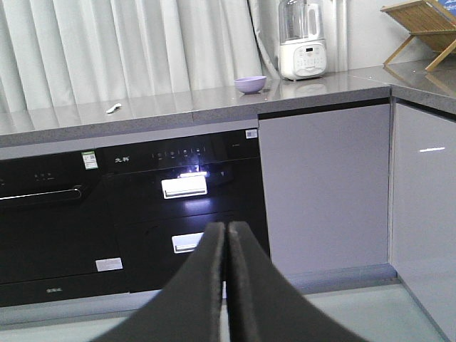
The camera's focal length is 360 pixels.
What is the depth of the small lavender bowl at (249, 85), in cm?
142.8
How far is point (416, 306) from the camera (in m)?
1.355
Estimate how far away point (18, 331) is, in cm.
148.7
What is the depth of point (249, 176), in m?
1.324
